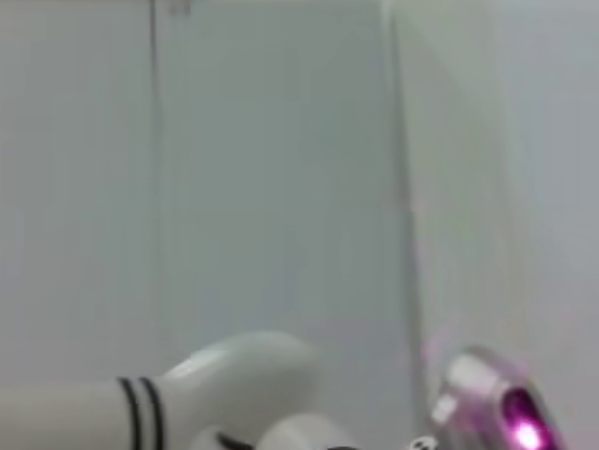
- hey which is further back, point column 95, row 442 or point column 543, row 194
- Point column 543, row 194.
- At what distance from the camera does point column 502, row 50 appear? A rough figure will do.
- 116cm.
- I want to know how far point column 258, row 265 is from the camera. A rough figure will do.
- 150cm.
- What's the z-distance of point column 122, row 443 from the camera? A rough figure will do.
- 48cm.
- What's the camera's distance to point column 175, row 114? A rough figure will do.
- 153cm.
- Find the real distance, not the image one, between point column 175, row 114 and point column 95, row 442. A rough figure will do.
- 109cm.
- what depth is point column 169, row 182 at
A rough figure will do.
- 151cm.
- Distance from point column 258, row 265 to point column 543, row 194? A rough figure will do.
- 54cm.
